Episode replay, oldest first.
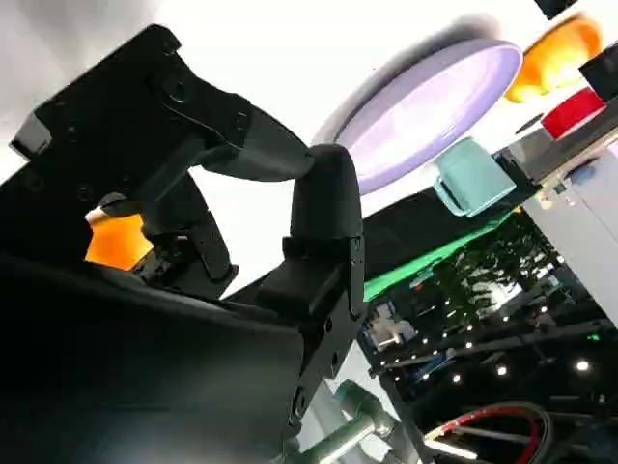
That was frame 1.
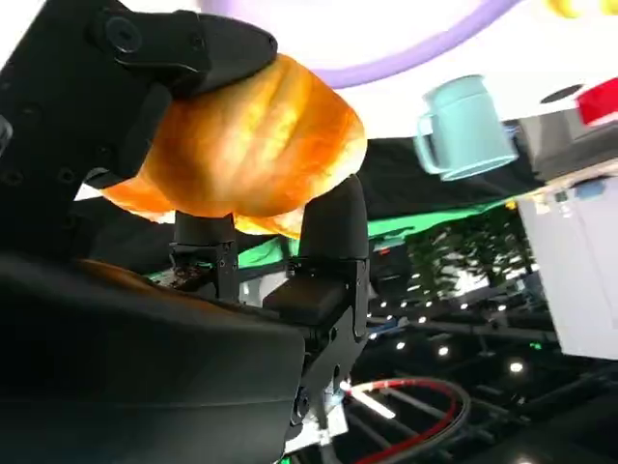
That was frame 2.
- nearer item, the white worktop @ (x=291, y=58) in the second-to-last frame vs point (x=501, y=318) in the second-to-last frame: The white worktop @ (x=291, y=58) in the second-to-last frame
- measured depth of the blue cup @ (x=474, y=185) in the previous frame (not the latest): 52.4 cm
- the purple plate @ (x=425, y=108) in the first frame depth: 34.3 cm
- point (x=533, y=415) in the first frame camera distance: 392.5 cm
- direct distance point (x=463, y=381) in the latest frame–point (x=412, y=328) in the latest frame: 86.2 cm
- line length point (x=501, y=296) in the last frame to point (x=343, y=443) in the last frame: 265.2 cm
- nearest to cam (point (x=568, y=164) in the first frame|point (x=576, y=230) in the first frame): Point (x=568, y=164) in the first frame
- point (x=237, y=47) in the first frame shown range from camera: 17.8 cm
